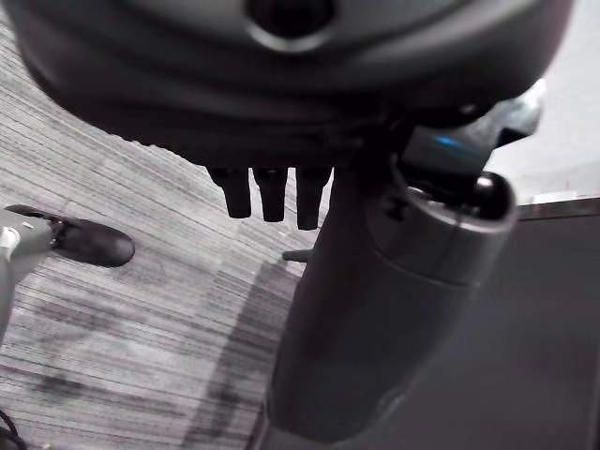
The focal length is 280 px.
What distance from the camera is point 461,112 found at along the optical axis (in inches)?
1.90

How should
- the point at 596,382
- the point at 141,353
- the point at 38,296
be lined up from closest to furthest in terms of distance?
the point at 596,382
the point at 38,296
the point at 141,353

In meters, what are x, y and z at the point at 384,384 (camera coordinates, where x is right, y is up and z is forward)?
(0.022, -0.039, 0.074)

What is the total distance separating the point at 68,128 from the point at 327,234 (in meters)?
0.619

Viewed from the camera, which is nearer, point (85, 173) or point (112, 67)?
point (112, 67)

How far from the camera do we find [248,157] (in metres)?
0.069

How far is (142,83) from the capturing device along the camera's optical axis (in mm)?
43

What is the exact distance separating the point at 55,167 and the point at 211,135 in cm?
59.7

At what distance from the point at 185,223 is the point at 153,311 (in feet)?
0.606

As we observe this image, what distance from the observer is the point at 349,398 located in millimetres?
78

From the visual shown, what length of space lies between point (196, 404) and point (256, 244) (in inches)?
14.40

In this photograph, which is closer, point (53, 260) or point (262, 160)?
point (262, 160)

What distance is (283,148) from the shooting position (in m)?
0.062

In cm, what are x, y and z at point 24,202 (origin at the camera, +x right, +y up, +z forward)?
(-45.7, 5.2, 46.4)

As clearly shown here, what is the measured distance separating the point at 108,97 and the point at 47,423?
69.0 centimetres

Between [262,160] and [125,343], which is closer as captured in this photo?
[262,160]

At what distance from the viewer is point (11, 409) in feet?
1.492

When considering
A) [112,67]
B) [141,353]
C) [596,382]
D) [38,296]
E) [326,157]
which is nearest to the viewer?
[112,67]

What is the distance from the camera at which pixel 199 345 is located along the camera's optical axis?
1.983 ft

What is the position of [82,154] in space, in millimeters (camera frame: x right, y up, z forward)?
(-390, 143, 502)

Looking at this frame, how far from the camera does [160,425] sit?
0.572 meters

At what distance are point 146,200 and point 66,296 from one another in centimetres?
21.5

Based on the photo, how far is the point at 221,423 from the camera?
24.94 inches
